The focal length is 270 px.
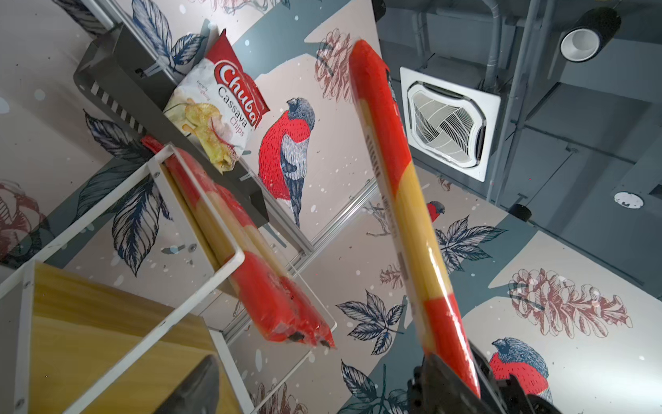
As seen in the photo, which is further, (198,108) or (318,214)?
(318,214)

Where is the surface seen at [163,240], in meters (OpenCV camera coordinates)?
(-0.424, 0.078, 0.658)

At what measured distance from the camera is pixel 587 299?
705 mm

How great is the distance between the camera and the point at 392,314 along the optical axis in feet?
2.73

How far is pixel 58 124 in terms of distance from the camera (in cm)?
43.6

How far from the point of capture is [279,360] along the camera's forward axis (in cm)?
88.1

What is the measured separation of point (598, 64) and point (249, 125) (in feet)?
7.02

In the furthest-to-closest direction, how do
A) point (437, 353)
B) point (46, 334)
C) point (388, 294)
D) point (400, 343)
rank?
point (388, 294), point (400, 343), point (46, 334), point (437, 353)

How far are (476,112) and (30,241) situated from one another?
2560mm

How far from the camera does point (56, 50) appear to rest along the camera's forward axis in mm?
398

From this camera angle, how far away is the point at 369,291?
2.927 feet

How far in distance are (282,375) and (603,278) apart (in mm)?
925

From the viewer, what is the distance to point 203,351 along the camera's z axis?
0.45m

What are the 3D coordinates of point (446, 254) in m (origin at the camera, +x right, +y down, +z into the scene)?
(0.363, 0.140, 0.865)

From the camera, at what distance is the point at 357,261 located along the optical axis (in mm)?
959

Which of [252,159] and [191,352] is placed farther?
[252,159]

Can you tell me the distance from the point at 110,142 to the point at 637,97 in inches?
98.50
